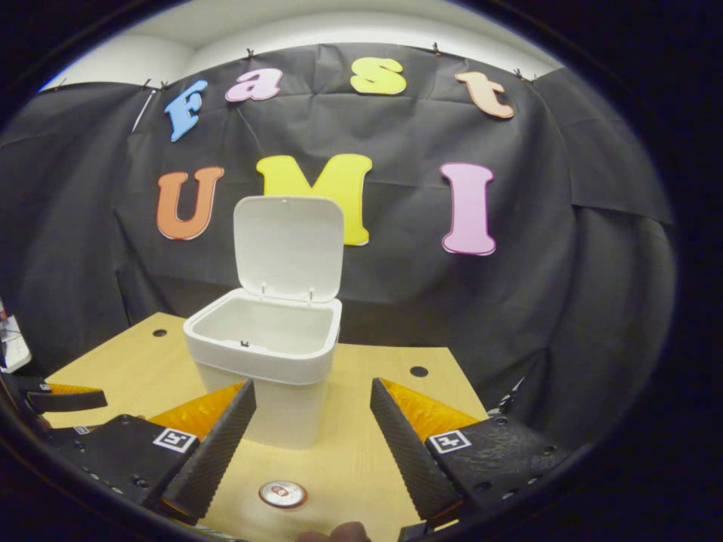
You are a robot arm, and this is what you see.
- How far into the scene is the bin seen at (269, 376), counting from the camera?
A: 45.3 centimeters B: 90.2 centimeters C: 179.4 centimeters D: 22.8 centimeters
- D
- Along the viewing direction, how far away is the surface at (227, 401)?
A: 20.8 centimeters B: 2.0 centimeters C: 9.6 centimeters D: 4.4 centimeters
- C
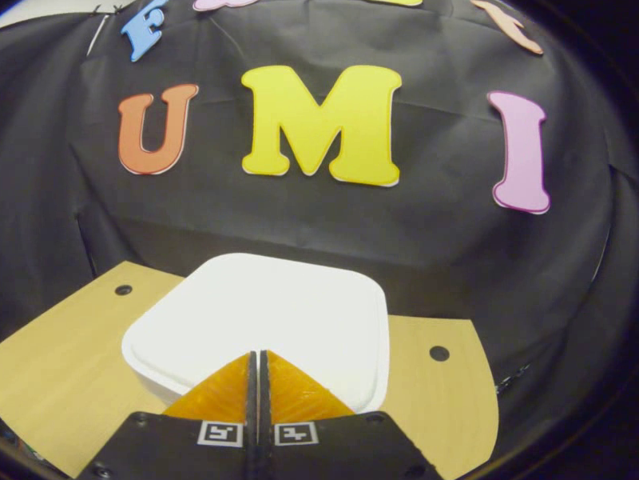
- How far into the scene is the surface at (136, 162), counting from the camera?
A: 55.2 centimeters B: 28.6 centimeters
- A
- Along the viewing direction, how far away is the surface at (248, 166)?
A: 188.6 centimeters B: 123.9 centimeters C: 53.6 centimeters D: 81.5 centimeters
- C
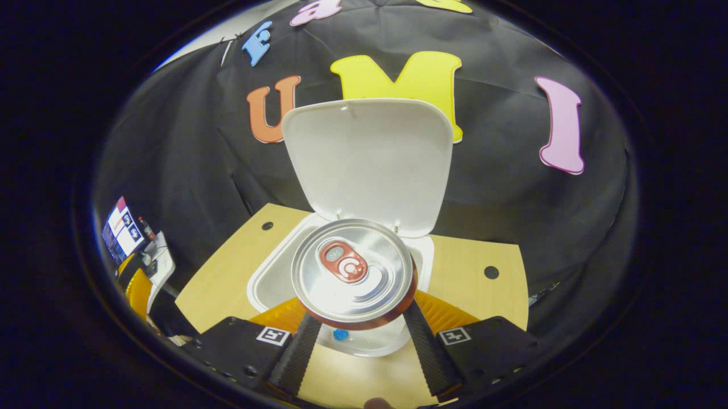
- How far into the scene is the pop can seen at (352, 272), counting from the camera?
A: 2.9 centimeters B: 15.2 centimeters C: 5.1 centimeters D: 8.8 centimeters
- D
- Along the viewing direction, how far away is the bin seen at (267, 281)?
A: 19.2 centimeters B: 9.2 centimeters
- A
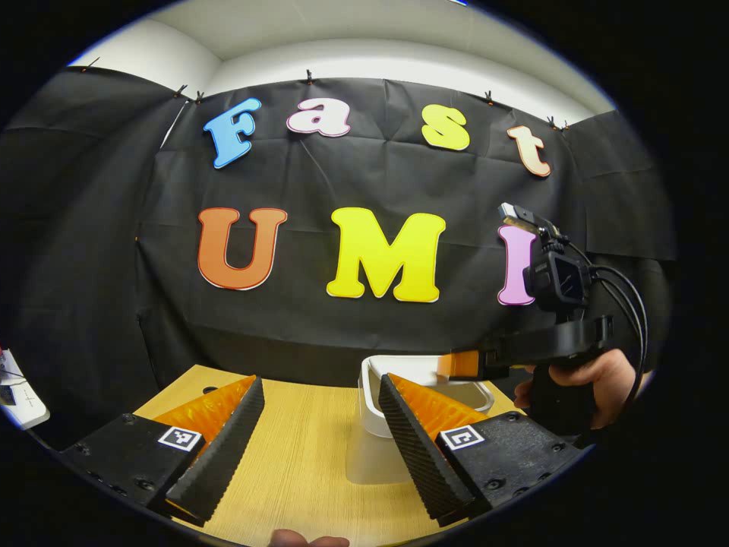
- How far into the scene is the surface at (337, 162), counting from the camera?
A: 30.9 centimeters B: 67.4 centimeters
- B
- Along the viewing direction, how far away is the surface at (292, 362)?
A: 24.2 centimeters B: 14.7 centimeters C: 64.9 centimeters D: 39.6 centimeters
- C
